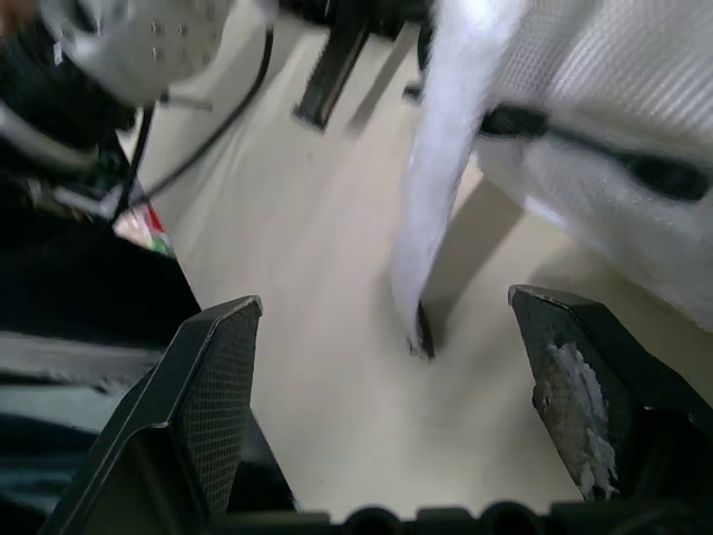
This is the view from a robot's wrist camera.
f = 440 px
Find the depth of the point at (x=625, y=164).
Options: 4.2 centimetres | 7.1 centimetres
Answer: 7.1 centimetres
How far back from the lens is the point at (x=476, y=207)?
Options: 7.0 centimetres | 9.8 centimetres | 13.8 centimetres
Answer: 13.8 centimetres
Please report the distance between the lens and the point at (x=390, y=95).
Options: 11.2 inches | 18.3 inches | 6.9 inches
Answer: 6.9 inches
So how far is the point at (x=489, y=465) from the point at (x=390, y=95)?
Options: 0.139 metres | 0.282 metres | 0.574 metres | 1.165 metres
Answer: 0.139 metres
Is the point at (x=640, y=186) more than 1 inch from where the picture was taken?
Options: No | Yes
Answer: Yes
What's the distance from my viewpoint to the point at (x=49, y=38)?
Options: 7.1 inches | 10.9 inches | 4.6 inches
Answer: 7.1 inches
